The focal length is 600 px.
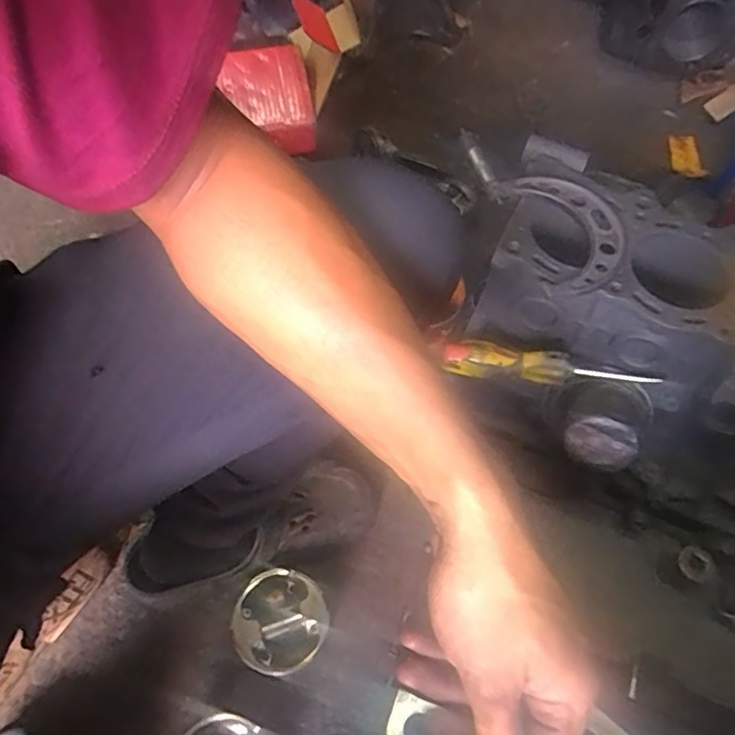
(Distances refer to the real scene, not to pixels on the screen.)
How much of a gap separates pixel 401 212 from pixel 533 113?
783 mm

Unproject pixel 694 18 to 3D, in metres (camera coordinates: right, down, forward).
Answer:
(0.535, -0.570, 0.990)

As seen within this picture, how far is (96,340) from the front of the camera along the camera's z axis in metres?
0.38

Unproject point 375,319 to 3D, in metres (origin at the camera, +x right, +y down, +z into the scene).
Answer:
(0.004, -0.023, 0.289)

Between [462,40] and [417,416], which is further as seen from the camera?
[462,40]

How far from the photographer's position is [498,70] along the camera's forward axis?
1112 millimetres

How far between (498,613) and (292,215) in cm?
20.4

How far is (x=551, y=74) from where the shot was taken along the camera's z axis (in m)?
1.07

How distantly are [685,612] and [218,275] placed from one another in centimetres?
63.0

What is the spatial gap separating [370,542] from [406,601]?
73mm

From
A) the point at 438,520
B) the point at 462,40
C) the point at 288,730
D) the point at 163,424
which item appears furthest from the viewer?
the point at 462,40

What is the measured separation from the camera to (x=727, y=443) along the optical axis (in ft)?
1.86

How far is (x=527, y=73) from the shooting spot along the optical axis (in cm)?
107.4

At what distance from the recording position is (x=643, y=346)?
0.54 meters

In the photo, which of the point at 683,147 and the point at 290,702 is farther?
the point at 683,147

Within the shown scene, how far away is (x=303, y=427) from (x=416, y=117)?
0.76m

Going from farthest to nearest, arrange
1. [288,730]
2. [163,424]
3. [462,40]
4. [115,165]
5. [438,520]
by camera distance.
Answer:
[462,40]
[288,730]
[163,424]
[438,520]
[115,165]

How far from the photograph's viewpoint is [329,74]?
77.8 cm

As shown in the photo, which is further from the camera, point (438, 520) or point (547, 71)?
point (547, 71)

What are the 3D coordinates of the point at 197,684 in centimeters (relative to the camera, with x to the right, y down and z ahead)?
(-17.1, 31.7, 59.8)

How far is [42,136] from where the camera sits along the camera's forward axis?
0.23 meters

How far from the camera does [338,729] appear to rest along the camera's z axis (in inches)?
22.78

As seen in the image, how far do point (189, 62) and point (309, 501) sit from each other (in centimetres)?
46.8
